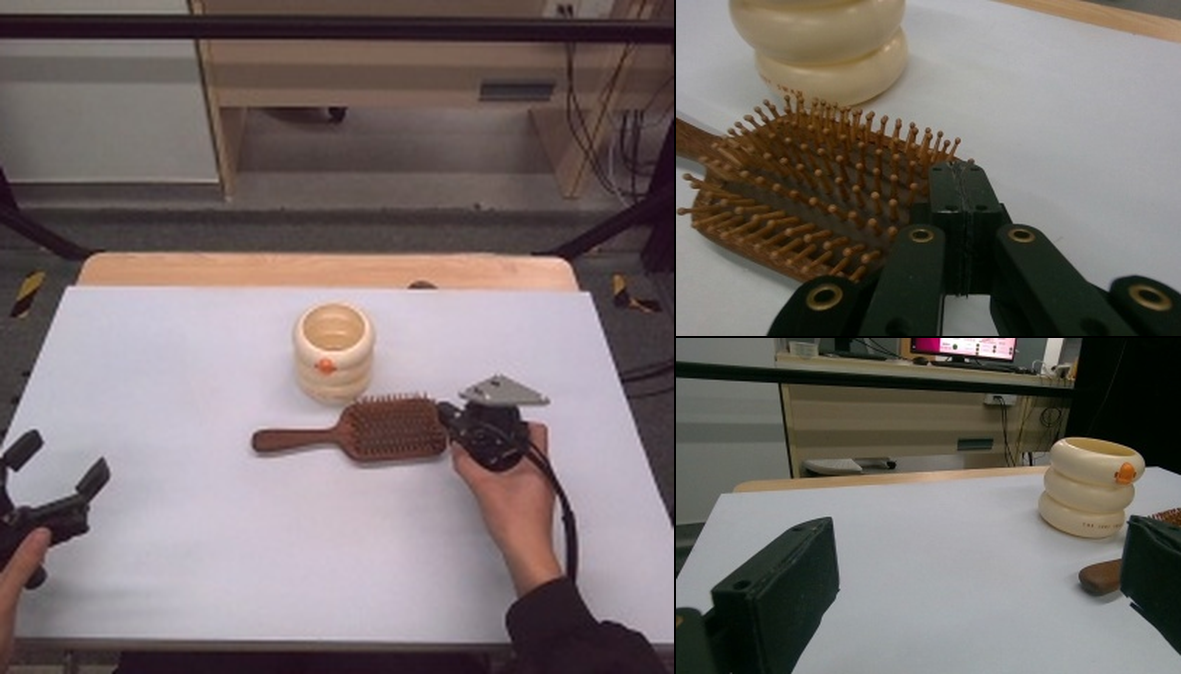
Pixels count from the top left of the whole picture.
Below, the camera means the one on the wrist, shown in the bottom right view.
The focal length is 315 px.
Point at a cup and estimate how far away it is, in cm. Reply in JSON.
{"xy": [1089, 487], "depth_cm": 33.9}
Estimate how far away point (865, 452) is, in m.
1.478
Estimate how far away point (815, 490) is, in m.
0.417
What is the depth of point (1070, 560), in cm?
32.0
